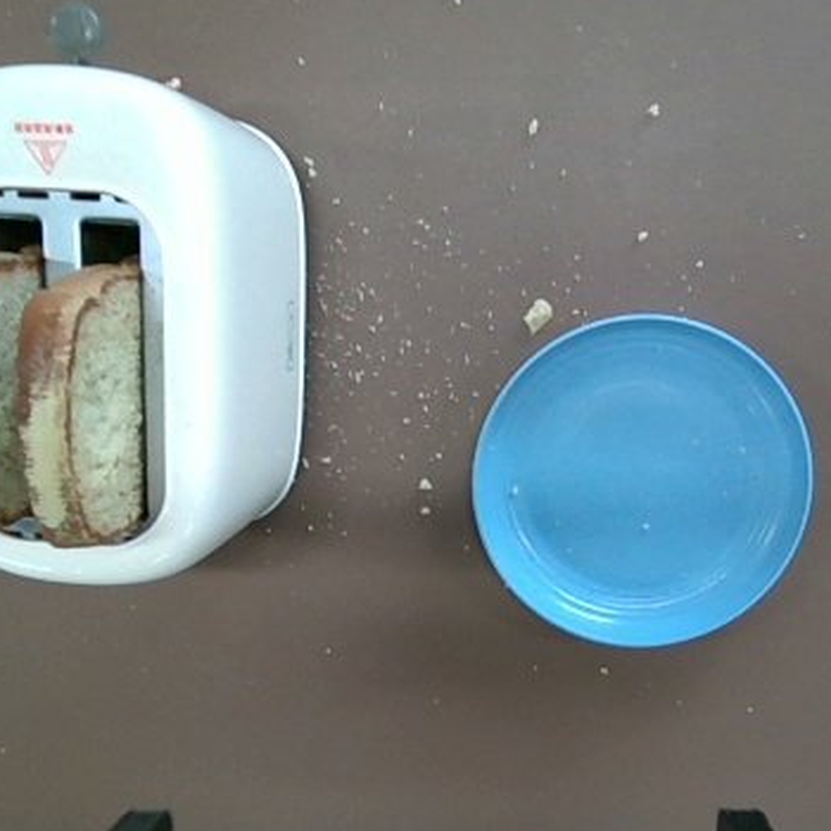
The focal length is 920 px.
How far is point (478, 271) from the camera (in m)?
0.535
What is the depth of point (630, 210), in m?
0.527
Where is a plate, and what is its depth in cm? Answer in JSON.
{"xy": [644, 471], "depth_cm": 55.1}
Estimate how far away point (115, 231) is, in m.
0.398
